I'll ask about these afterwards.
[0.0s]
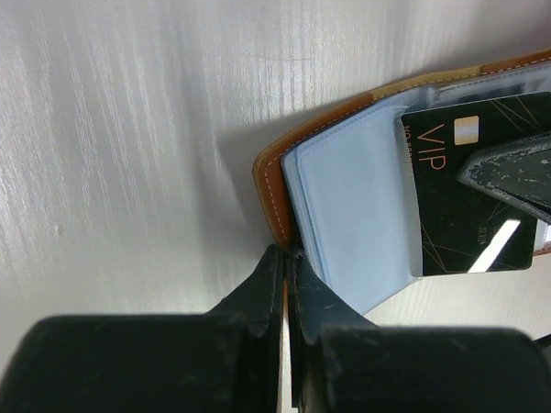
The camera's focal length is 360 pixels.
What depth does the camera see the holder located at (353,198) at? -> The camera sees the holder located at (353,198) at a depth of 13.8 centimeters.
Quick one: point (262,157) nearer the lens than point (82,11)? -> No
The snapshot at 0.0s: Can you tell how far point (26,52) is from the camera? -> The distance from the camera to point (26,52) is 9.4 centimeters.
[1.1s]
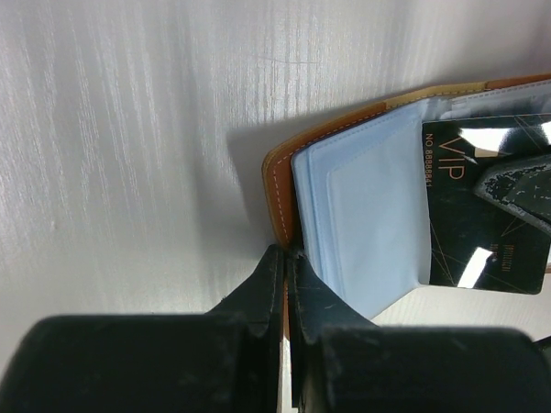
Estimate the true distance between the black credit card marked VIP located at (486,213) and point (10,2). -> Measured in 3D, the distance from the black credit card marked VIP located at (486,213) to point (10,2) is 17.1 centimeters.
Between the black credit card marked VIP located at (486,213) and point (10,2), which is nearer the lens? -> Between point (10,2) and the black credit card marked VIP located at (486,213), the lens is nearest to point (10,2).
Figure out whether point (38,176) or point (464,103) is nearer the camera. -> Of point (464,103) and point (38,176), the camera is closer to point (38,176).
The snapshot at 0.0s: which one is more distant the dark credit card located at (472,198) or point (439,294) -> Checking the dark credit card located at (472,198) against point (439,294), the farther from the camera turns out to be point (439,294).
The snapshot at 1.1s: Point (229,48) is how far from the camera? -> The depth of point (229,48) is 10.9 centimeters.
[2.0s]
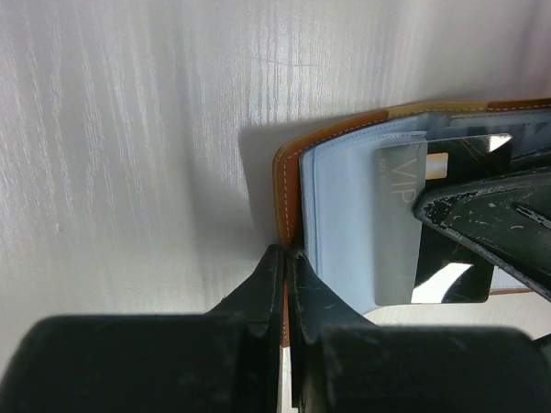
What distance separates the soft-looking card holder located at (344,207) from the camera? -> The soft-looking card holder located at (344,207) has a depth from the camera of 13.8 centimeters.
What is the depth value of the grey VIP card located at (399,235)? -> From the viewpoint of this photo, the grey VIP card located at (399,235) is 15.4 centimeters away.
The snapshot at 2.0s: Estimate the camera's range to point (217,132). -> Along the camera's viewing axis, point (217,132) is 12.0 centimeters out.
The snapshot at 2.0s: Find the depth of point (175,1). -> Point (175,1) appears at a camera distance of 10.0 centimeters.
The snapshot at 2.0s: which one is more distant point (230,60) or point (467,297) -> Out of point (230,60) and point (467,297), the one further from the camera is point (467,297).
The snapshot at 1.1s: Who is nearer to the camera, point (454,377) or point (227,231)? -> In the depth comparison of point (454,377) and point (227,231), the closer one is point (454,377).
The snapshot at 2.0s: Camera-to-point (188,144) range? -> In camera coordinates, point (188,144) has a depth of 11.7 centimeters.
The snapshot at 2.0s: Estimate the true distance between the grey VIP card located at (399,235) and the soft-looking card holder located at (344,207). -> distance from the grey VIP card located at (399,235) to the soft-looking card holder located at (344,207) is roughly 3.4 centimeters
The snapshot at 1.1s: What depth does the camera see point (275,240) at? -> Relative to the camera, point (275,240) sits at a depth of 14.7 centimeters.
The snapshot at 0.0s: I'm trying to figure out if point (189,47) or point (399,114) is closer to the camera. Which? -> When point (189,47) and point (399,114) are compared by distance to the camera, the closer is point (189,47).
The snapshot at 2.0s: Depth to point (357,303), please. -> Point (357,303) sits 16.2 centimeters from the camera.
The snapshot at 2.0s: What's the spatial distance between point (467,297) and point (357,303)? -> The actual distance between point (467,297) and point (357,303) is close to 5.6 centimeters.
